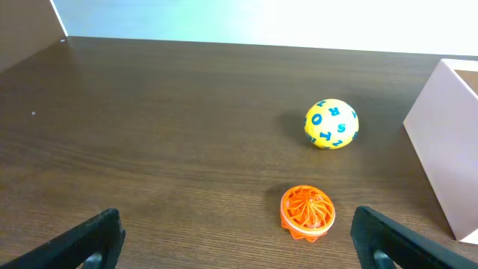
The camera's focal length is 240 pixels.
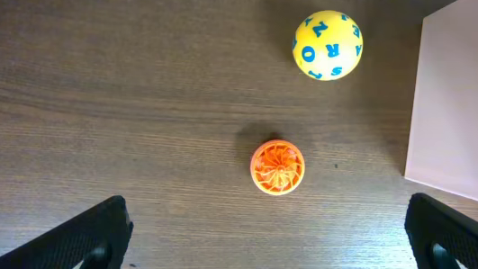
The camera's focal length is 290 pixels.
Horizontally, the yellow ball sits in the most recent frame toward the right.
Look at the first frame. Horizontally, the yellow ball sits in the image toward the right.
